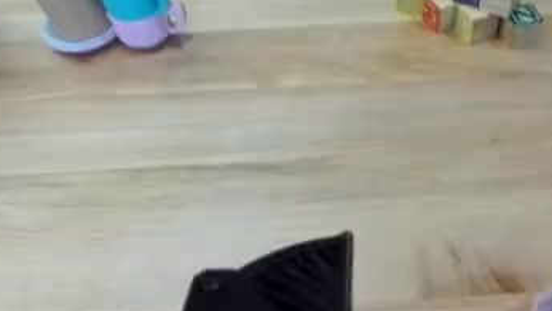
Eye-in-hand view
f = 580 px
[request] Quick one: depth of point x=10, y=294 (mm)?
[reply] 448 mm
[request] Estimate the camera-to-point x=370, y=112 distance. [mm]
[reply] 521 mm
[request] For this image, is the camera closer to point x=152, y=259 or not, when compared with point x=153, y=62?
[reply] yes
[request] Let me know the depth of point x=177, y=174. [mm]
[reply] 502 mm
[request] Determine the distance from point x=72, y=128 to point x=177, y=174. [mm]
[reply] 120 mm
